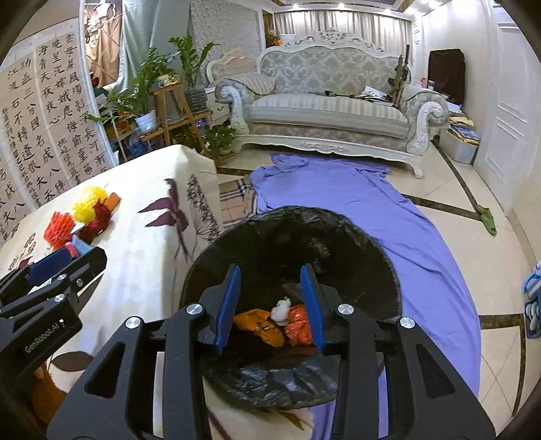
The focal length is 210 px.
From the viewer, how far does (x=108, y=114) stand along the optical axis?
978 millimetres

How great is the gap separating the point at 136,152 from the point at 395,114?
1.985 metres

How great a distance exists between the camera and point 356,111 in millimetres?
1248

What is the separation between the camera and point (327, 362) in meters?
0.178

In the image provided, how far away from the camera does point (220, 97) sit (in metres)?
1.558

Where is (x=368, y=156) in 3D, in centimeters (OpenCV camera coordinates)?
(79.8, -51.1, 152.9)

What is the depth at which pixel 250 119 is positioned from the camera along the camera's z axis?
1603 mm

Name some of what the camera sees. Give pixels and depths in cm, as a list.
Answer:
- black liner (338,244): 30.8 cm
- white wad (280,310): 34.3 cm
- ornate sofa (328,112): 131.8 cm
- purple cloth (388,216): 105.6 cm

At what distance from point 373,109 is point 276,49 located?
1355 millimetres

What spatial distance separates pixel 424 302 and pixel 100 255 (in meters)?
1.004

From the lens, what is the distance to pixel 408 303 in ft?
2.221

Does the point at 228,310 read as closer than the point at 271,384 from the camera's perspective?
Yes

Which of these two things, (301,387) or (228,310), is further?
(301,387)

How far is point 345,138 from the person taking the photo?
141.7 cm

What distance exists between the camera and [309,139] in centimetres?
153.2

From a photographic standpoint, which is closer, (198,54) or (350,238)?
(350,238)

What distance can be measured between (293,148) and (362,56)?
123.4 centimetres

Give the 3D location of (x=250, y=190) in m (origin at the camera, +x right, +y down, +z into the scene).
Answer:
(-0.133, -0.184, 1.353)
